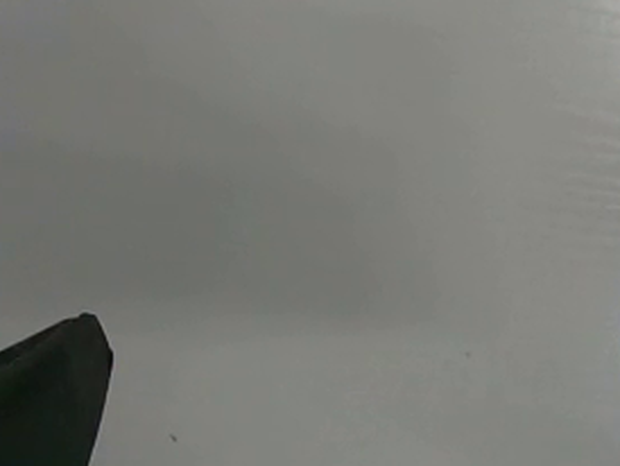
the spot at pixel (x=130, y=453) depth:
0.319 meters
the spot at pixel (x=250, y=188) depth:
0.284 meters
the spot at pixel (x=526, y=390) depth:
0.289 meters
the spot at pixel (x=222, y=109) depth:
0.277 meters
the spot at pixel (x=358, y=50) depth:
0.265 meters
